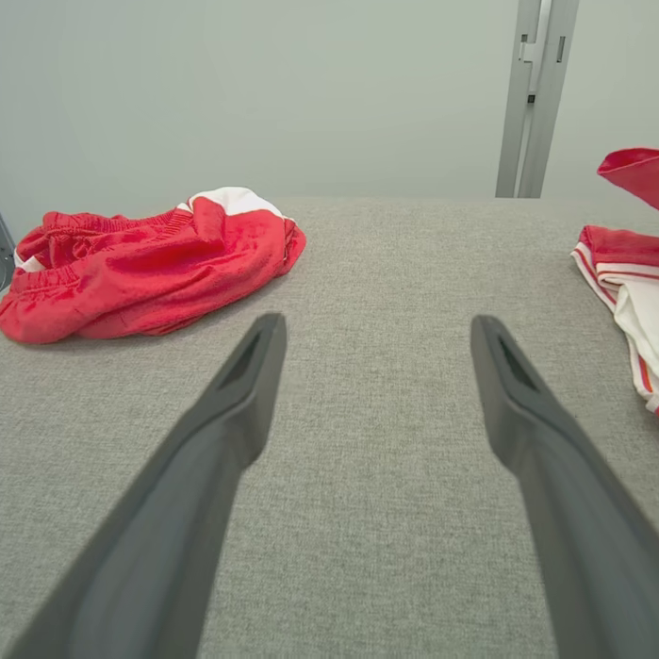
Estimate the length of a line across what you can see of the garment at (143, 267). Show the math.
Physical span: about 22.1 cm
Edges: (10, 287), (303, 245)
Span in the image = sqrt((303 - 10)^2 + (287 - 245)^2) = 296 px
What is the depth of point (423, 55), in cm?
70.0
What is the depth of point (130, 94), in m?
0.763
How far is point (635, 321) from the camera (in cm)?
28.2
